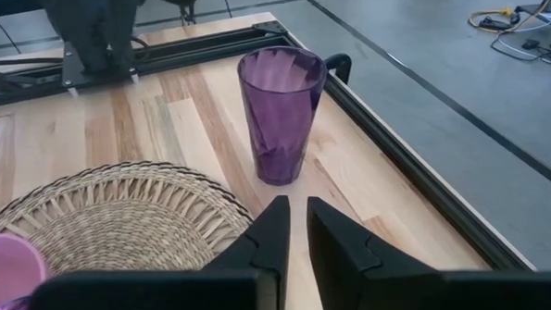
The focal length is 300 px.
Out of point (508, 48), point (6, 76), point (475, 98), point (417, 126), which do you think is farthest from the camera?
point (508, 48)

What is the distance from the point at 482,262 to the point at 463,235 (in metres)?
0.032

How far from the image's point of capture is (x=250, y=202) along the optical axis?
14.55 inches

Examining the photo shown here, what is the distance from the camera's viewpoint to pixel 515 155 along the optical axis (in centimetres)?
163.9

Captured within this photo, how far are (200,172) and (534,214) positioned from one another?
1.642 metres

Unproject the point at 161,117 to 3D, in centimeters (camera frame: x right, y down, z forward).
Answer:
(-18.4, -6.1, 48.0)

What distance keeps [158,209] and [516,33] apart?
3.364m

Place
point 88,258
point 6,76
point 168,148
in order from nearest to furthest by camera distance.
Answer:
point 88,258 < point 168,148 < point 6,76

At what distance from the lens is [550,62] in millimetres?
2305

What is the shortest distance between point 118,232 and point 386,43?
2.616 meters

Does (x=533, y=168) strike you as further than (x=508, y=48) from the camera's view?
No

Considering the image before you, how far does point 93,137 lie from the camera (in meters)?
0.445

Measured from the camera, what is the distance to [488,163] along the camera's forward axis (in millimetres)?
1599

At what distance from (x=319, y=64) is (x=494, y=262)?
0.907 ft

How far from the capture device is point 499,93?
203.5cm

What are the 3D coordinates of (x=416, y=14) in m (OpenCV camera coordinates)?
(1.346, -1.347, 2.884)

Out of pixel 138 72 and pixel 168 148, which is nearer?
pixel 168 148

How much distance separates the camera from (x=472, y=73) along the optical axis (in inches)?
86.57

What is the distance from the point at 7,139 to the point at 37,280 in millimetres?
286

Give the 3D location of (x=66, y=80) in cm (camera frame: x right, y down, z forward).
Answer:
(-35.7, -12.6, 50.2)

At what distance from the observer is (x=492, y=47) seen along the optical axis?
246.0 centimetres

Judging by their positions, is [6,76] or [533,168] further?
[533,168]

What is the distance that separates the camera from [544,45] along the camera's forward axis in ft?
8.104
